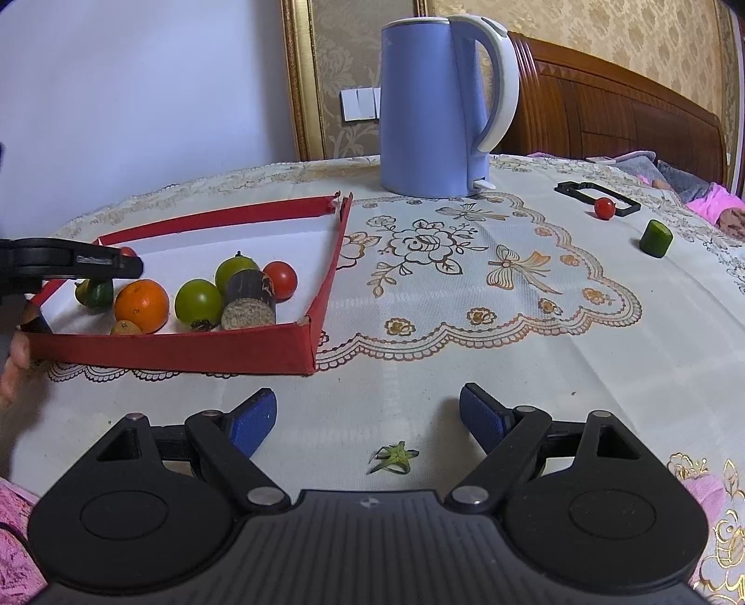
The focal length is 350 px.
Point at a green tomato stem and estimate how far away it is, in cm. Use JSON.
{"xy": [395, 457], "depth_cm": 13.7}
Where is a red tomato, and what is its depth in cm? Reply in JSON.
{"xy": [605, 207], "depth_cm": 32.6}
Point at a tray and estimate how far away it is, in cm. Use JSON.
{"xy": [186, 356], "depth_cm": 17.3}
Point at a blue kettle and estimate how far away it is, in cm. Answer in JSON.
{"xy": [437, 103], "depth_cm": 33.5}
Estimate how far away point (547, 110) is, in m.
0.82
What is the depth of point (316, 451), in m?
0.14
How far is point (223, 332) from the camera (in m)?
0.16
